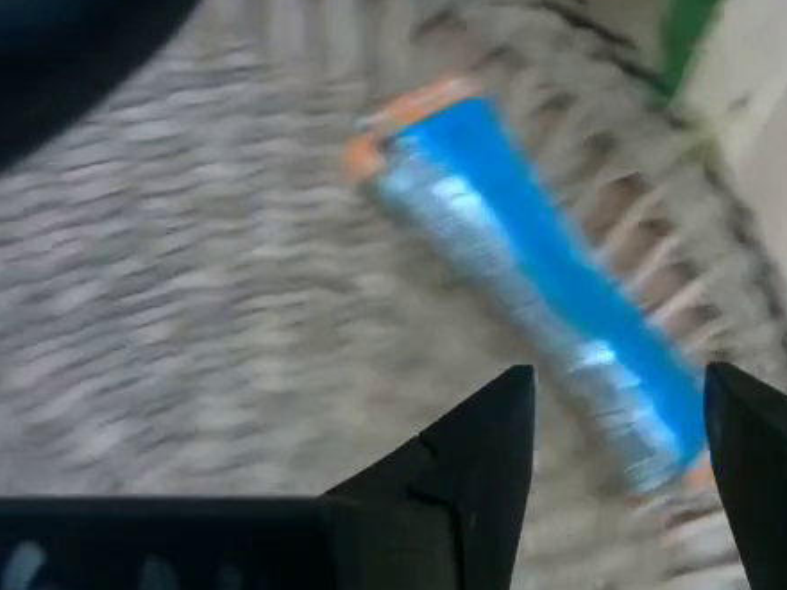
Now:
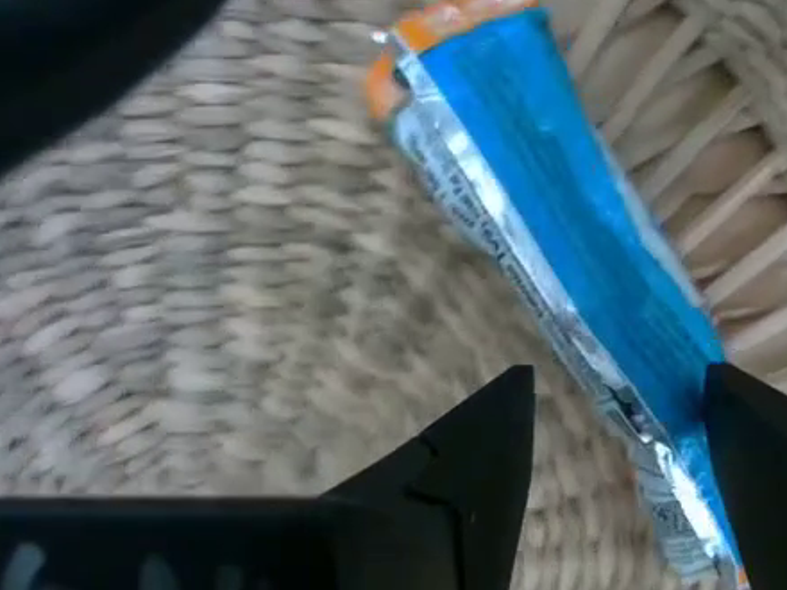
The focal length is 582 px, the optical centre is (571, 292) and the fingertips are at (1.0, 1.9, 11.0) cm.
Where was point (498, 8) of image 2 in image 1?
[459, 93]
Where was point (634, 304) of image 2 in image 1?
[583, 298]
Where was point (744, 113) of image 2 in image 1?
[618, 168]
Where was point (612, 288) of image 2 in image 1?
[568, 288]
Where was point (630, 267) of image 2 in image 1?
[575, 276]
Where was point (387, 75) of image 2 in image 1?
[370, 150]
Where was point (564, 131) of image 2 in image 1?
[517, 183]
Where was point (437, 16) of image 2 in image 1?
[419, 99]
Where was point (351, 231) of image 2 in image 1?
[351, 274]
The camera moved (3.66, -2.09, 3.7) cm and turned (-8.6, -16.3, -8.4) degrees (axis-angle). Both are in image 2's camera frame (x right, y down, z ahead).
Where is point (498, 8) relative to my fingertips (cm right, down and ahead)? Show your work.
Match in image 1: (459, 93)
Lens distortion: small
Without the rotation = (459, 93) rotated by (8.6, 16.3, 8.4) degrees = (663, -12)
Shift in x = 663 - 498 = 165 px
Pixels from centre = 663 - 571 = 92 px
Depth = (focal length * move right - pixels from centre * move ahead) / shift = (582 * 3.66 - 92 * 3.7) / 165 = (2130.12 - 340.4) / 165 = 1789.72 / 165 = 10.8 cm
Right of the camera = (x - centre x) * depth / focal length = (498 - 571) * 10.8 / 582 = -1.4 cm
Down from the camera = (y - centre y) * depth / focal length = (8 - 292) * 10.8 / 582 = -5.3 cm
Offset = (right, down, depth) - fingertips = (-1.4, -5.3, 10.8) - (1.0, 1.9, 11.0) = (-2.4, -7.2, -0.2) cm
Is that point where the fingertips would close? no
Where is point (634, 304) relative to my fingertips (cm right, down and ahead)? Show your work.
Match in image 1: (583, 298)
Lens distortion: small
Without the rotation = (583, 298) rotated by (8.6, 16.3, 8.4) degrees = (761, 222)
Shift in x = 761 - 634 = 127 px
Pixels from centre = 761 - 571 = 190 px
Depth = (focal length * move right - pixels from centre * move ahead) / shift = (582 * 3.66 - 190 * 3.7) / 127 = (2130.12 - 703) / 127 = 1427.12 / 127 = 11.2 cm
Right of the camera = (x - centre x) * depth / focal length = (634 - 571) * 11.2 / 582 = 1.2 cm
Down from the camera = (y - centre y) * depth / focal length = (304 - 292) * 11.2 / 582 = 0.2 cm
Offset = (right, down, depth) - fingertips = (1.2, 0.2, 11.2) - (1.0, 1.9, 11.0) = (0.2, -1.7, 0.2) cm
Is that point where the fingertips would close? maybe
